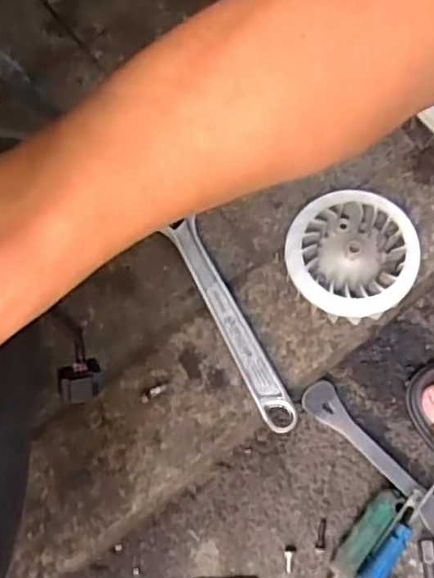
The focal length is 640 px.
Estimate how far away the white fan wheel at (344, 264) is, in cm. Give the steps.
Edges: (284, 256), (421, 256)
Physical span ≈ 13.1 cm
Span in pixels = 421 − 284 = 137 px
Distance = focal length × physical span / span in pixels = 640 × 13.1 / 137 = 61.2 cm
